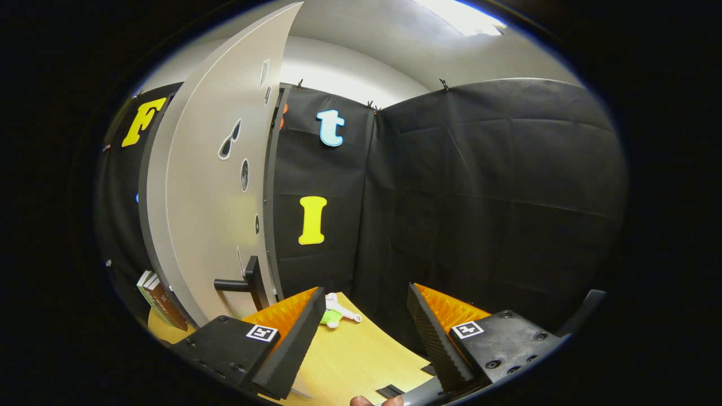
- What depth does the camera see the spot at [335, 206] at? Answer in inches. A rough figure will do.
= 38
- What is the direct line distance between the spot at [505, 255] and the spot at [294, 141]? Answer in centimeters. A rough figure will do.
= 104
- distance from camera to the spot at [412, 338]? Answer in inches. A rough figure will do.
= 31
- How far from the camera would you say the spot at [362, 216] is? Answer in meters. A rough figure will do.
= 1.05
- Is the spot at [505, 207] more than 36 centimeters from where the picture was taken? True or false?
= True.
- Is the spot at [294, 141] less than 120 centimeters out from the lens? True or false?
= True.
